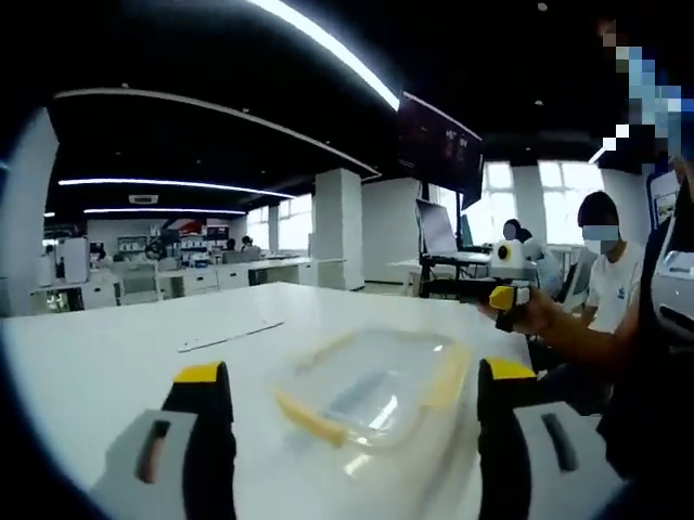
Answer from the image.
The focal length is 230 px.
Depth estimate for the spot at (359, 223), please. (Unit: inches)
191.0

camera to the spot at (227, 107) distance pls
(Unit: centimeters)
194.7

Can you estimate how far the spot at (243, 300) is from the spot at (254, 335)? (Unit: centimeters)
38.3

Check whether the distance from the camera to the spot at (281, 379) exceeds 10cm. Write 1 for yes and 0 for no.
1

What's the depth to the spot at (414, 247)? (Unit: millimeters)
4938

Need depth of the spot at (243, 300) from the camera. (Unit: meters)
0.809

